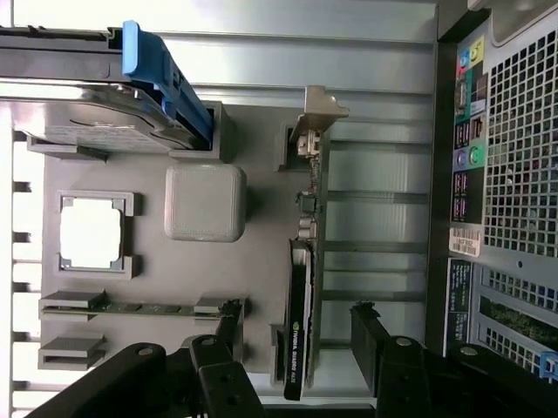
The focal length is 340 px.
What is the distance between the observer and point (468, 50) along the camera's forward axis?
9.36 inches

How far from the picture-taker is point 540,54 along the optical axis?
175 mm

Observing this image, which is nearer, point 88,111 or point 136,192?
point 88,111

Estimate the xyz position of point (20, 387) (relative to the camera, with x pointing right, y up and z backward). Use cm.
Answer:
(-20.9, -14.2, -27.6)

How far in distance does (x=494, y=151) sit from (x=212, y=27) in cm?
22.0

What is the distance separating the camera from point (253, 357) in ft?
0.878

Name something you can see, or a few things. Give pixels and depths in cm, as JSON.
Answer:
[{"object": "RAM stick", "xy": [144, 306], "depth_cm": 25.5}, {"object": "CPU", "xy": [90, 232], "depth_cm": 24.7}, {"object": "tray", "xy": [261, 218], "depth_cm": 26.6}, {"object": "hard drive", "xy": [105, 121], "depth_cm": 15.2}, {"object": "gpu", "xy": [303, 296], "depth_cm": 19.1}]

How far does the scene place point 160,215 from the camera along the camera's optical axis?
26.3cm

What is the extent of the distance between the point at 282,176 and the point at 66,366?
208 mm

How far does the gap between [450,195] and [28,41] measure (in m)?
0.258

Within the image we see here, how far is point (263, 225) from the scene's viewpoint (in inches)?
10.46

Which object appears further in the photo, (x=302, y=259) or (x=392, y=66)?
(x=392, y=66)

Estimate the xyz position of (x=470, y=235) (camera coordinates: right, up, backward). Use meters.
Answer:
(0.130, -0.015, -0.230)

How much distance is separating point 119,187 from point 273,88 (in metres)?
0.141

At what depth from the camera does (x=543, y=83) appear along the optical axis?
17.1cm

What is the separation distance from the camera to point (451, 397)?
0.088m

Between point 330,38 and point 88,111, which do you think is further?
point 330,38

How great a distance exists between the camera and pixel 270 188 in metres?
0.265
